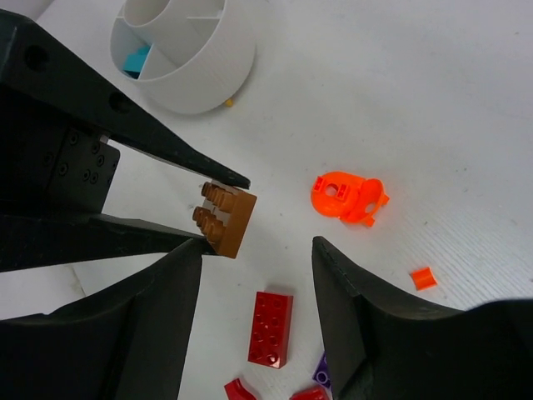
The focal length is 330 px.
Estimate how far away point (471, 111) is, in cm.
29.7
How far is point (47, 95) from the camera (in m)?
0.110
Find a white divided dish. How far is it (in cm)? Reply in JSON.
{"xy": [198, 62], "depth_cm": 31.5}
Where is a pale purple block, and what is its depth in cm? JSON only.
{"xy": [321, 377], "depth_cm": 27.5}
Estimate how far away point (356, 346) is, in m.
0.073
